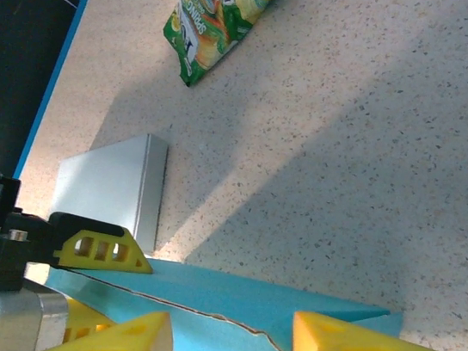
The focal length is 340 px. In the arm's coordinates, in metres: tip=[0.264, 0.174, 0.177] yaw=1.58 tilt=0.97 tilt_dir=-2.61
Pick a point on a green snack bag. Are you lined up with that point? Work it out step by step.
Green snack bag: pixel (206, 24)
Where the gripper would land, going straight down: (269, 327)
Offset right in the image ≈ -0.123 m
Offset up in the image ≈ 0.304 m
Image right, in the arm's axes = (cos(yaw), sin(yaw)) = (cos(1.58), sin(1.58)) = (-0.009, 1.000)
Image up, in the arm's axes = (-sin(yaw), cos(yaw)) = (-1.000, -0.009)
Move = offset right × image right + offset up × image up = -0.123 × (-0.009, 1.000) + 0.304 × (-1.000, -0.009) = (-0.303, -0.126) m
Goal = tip + move = (0.264, 0.174) + (-0.303, -0.126) = (-0.039, 0.048) m
Length of the move = √((-0.303)² + (-0.126)²) = 0.328 m
Lined up (within 0.02 m)? 0.328 ≥ 0.02, so no
